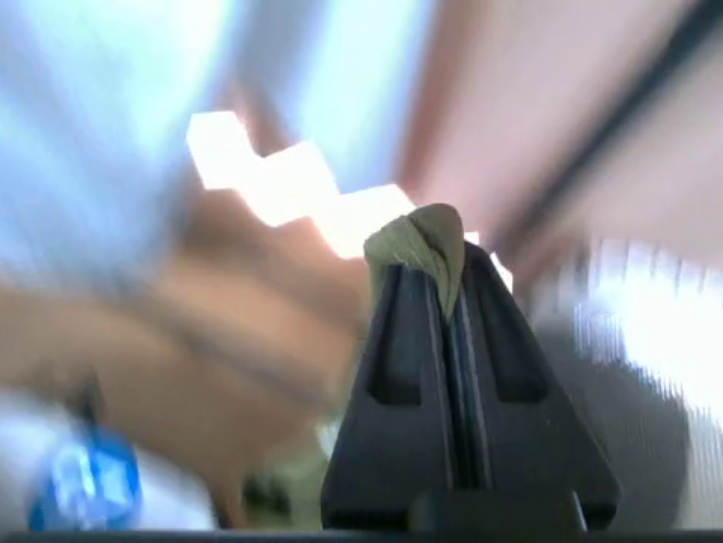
Compared with point (445, 65), is point (282, 411) closer to the camera?
no

Depth to point (532, 71), please.
56.5cm

Point (26, 322) is how far from the camera?
83.2cm

I want to know how far point (154, 281) is from point (39, 344).
19.2cm

which of point (39, 344) and point (684, 106) does the camera see from farther away
point (39, 344)

At what distance from the camera does point (154, 281) appear?
89.0cm

